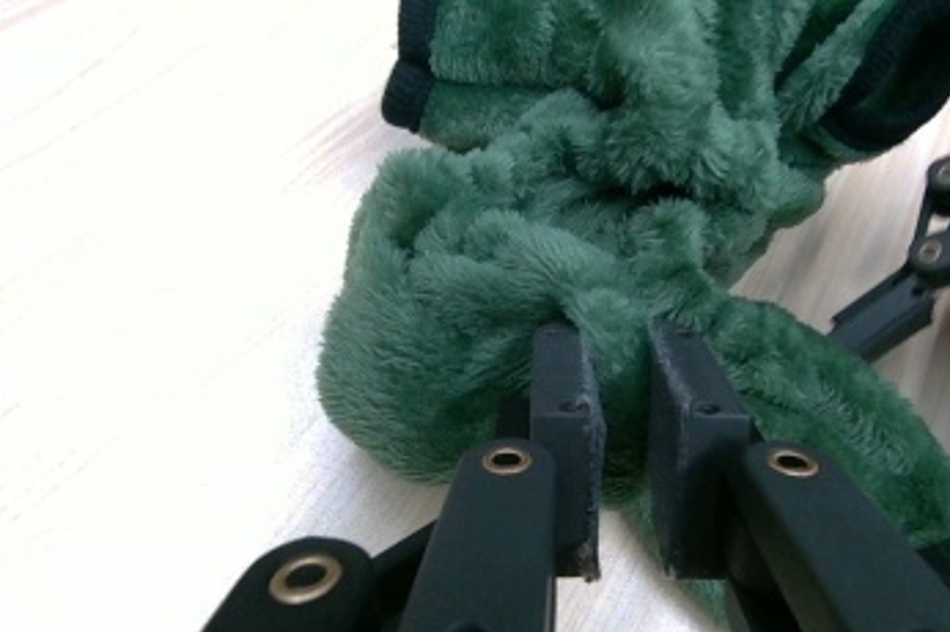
Operator: Which horizontal direction does the dark ribbed cuff at [413, 81] take toward the green plush toy at [646, 125] in this image, right or left?
A. left B. right
Robot: B. right
Operator: Can you confirm whether the dark ribbed cuff at [413, 81] is narrower than 30 millimetres?
A. Yes B. No
Robot: A. Yes
